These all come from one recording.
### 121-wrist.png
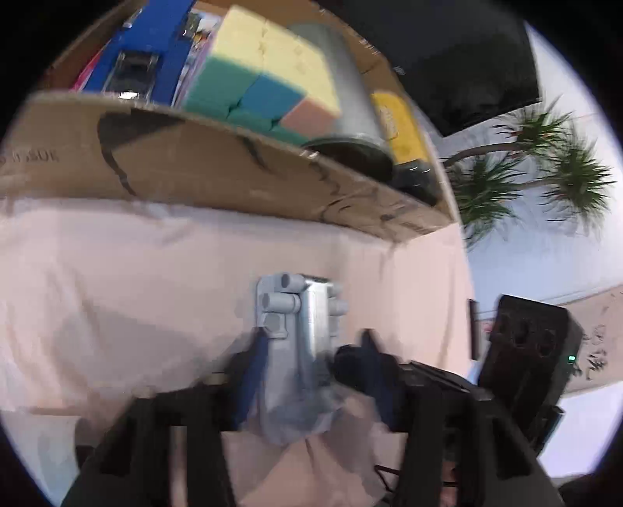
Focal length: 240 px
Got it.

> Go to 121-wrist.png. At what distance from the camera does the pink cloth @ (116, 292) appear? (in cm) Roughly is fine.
~7cm
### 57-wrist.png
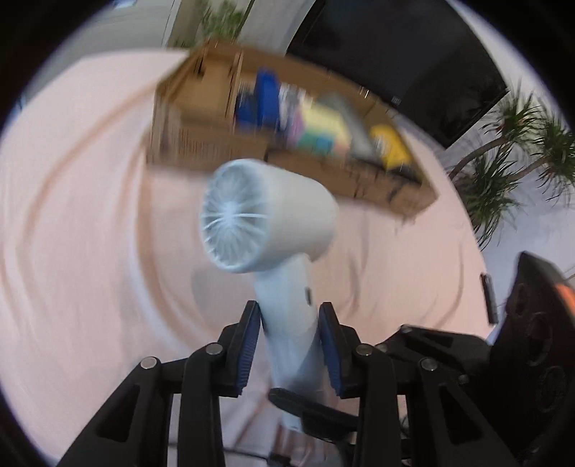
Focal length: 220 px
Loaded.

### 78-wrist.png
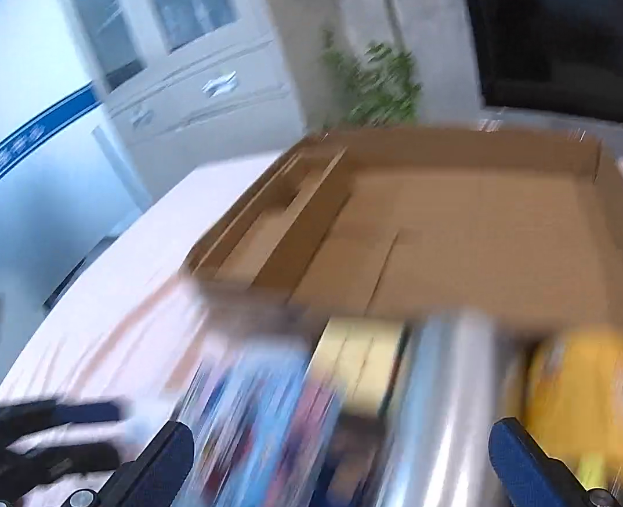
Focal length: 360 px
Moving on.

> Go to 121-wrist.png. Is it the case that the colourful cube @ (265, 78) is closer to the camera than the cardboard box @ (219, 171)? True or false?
True
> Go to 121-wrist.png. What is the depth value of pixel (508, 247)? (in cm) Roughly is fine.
~114cm
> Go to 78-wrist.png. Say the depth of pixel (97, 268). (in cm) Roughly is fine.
~70cm
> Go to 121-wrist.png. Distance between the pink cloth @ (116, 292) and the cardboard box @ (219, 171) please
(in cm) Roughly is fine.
~7cm
